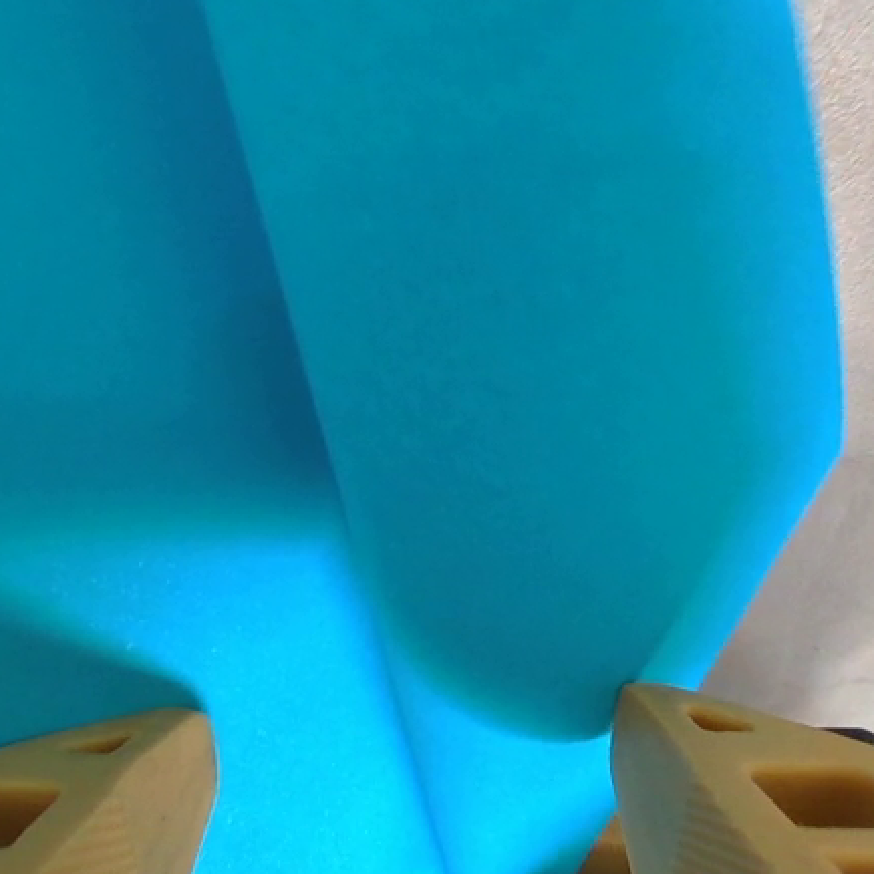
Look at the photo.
Input: Compute the displacement from the fingertips to the turquoise-blue creased paper plane near (45, 502) in the end-effector frame. (Unit: centimetres) Leave out the unit. Count right and up and forward as positive.
Output: -3.2, +3.6, -0.9
